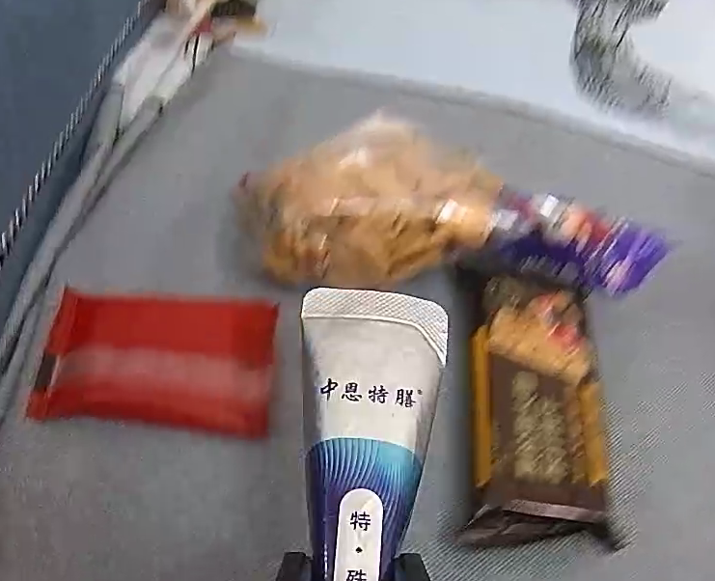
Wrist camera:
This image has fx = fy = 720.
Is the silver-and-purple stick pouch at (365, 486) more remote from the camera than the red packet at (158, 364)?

No.

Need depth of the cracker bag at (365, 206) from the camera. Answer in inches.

9.7 in.

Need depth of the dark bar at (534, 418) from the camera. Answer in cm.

23.1 cm.

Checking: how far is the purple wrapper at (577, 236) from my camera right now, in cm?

26.2 cm.

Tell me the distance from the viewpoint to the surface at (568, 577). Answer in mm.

211 mm.

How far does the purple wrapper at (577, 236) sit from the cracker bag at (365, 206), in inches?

3.2 in.

